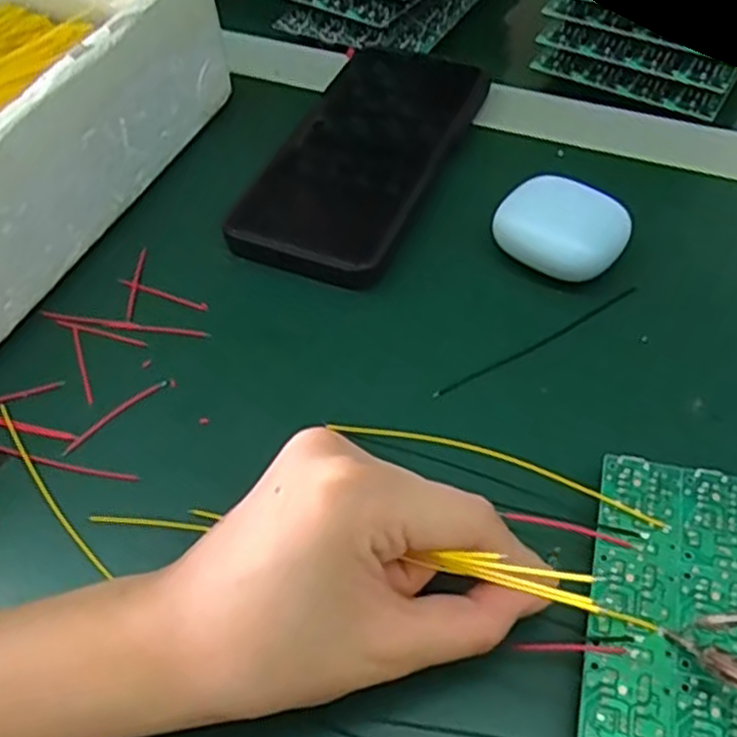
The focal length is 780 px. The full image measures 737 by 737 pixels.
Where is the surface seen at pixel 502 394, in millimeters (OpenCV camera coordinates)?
(53, 10, 310)

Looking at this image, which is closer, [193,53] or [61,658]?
[61,658]

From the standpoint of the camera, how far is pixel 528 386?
0.31 meters

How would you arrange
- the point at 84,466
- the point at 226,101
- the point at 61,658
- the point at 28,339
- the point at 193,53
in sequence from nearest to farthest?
the point at 61,658
the point at 84,466
the point at 28,339
the point at 193,53
the point at 226,101

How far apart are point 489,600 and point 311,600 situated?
0.06 m

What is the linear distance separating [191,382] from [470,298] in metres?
0.12

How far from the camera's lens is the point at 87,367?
12.96 inches

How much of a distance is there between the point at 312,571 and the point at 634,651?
0.10 meters

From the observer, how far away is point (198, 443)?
0.30m

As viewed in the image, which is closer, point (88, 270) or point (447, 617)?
point (447, 617)

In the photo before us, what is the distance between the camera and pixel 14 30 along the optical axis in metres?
0.42

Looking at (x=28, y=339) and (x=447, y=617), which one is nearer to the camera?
(x=447, y=617)

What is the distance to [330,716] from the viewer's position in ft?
0.78

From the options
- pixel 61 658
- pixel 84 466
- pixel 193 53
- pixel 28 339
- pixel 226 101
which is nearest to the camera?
pixel 61 658

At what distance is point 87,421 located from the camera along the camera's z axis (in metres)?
0.31

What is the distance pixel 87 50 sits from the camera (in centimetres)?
33.2

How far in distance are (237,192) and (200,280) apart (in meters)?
0.05

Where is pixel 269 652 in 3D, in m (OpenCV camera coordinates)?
(-0.026, 0.075, 0.205)

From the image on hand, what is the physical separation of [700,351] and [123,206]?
0.27 meters

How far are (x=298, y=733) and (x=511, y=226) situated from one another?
0.22 metres

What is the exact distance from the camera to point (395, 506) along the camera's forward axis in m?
0.20

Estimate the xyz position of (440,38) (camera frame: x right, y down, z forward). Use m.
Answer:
(0.043, -0.197, 0.466)

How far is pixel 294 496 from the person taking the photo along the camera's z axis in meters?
0.21
